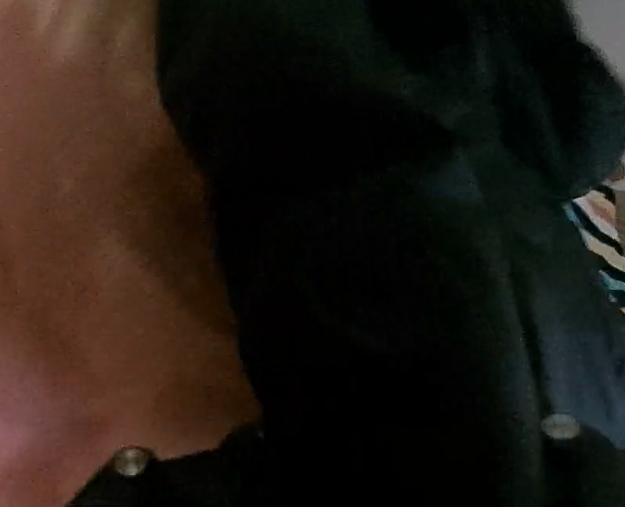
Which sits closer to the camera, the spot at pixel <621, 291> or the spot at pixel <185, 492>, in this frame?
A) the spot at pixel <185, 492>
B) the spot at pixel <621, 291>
A) the spot at pixel <185, 492>
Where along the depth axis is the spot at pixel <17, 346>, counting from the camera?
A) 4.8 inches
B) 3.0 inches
A) 4.8 inches
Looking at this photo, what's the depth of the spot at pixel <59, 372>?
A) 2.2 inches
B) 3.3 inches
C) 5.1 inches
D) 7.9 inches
C) 5.1 inches
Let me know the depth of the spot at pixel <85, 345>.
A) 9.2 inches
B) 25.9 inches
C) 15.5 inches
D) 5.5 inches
D) 5.5 inches
